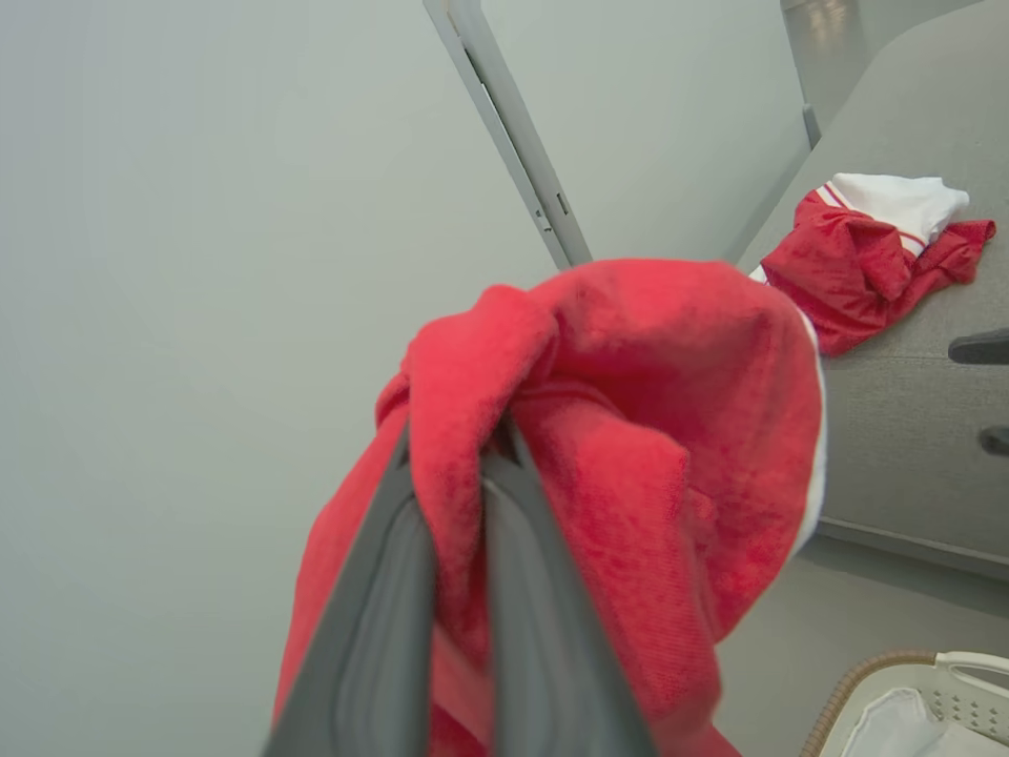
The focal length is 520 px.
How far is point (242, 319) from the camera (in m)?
0.489
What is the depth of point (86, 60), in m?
0.384
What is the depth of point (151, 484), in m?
0.444
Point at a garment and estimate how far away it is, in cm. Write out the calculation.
Position in the image: (870, 253)
Edge pixels: (817, 189), (920, 300)
Size in pixels = √((920 - 817)² + (300 - 189)²) = 151 px
Actual size ≈ 13.0 cm
Distance from the camera = focal length · actual size / size in pixels = 520 · 13.0 / 151 = 44.8 cm
